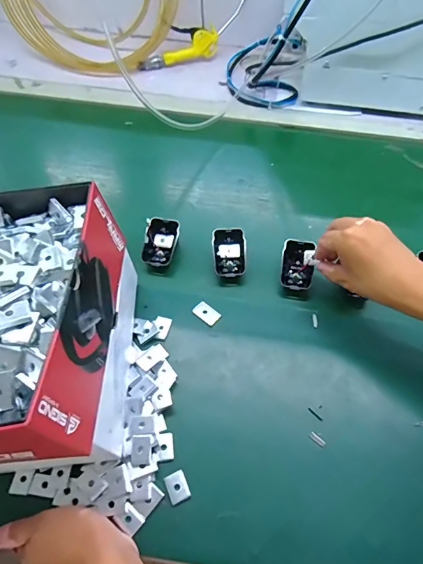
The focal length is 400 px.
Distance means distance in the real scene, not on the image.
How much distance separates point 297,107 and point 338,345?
0.502m

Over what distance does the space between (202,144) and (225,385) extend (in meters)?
0.486

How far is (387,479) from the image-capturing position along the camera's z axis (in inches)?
16.11

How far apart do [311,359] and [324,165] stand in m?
0.416

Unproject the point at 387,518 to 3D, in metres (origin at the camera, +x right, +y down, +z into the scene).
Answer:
(0.185, 0.249, 0.394)

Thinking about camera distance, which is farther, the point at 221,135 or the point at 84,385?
the point at 221,135

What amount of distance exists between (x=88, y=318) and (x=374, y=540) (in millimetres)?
361

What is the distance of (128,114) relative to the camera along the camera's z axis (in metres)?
0.776

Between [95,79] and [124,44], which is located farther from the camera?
[124,44]

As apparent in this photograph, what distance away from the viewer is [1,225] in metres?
0.418

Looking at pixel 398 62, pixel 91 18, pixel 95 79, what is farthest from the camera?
pixel 91 18

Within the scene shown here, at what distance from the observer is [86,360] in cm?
34.7

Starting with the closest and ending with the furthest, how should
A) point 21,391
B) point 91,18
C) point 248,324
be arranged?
point 21,391 → point 248,324 → point 91,18

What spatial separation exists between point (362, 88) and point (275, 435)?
2.118 ft

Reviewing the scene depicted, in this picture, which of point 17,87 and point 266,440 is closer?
point 266,440

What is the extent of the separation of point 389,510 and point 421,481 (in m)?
0.046

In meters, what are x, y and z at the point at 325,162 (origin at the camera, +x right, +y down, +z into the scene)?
(0.217, -0.222, 0.735)

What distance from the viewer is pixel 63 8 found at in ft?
3.073

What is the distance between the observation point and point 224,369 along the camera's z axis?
0.481m

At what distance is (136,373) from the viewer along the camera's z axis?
1.551 feet

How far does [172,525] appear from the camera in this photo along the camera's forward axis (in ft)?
1.294

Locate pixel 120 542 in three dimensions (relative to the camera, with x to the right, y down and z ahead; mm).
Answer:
(-82, 239, 367)

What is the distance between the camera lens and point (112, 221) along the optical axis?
17.16 inches
